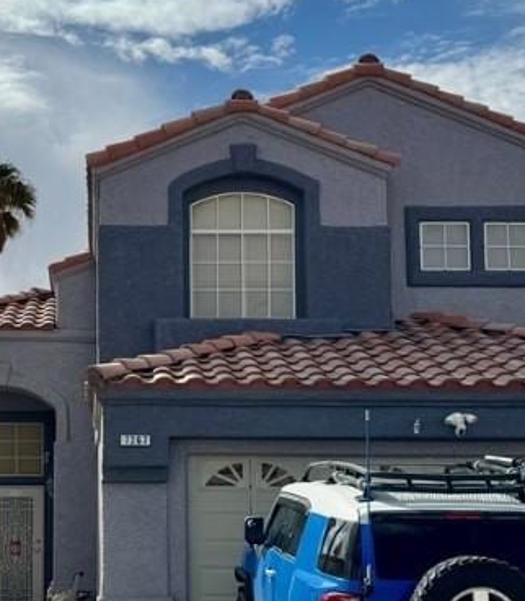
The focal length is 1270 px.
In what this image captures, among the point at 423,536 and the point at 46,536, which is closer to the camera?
the point at 423,536

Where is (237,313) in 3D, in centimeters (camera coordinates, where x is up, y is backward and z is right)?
(-17, -1630, -32)

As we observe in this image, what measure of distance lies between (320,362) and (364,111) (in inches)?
220

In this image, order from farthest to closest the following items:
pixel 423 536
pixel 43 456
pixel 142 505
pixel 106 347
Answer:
pixel 43 456
pixel 106 347
pixel 142 505
pixel 423 536

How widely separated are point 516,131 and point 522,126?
12 cm

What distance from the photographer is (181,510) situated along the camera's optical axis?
531 inches

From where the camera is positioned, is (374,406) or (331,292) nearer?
(374,406)

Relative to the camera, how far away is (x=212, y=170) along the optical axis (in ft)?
53.7

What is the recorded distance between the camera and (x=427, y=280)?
17.6 m

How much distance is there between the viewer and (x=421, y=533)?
28.6 feet

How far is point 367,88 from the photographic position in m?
18.8

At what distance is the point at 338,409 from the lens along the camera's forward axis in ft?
44.4

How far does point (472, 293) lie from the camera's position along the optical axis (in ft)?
58.2

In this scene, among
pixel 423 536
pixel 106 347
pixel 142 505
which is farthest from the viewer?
pixel 106 347

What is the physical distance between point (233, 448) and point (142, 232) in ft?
12.5

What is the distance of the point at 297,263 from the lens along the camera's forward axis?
1641cm

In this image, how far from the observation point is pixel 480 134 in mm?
18448

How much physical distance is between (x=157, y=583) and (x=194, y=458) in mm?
1386

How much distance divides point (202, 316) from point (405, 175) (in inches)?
156

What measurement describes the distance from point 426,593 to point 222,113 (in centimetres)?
960

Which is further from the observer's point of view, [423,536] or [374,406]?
[374,406]

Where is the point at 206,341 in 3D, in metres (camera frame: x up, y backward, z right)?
(-0.50, -15.68, -0.69)

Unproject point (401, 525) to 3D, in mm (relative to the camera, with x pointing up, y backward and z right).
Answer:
(-1553, -8707, 962)
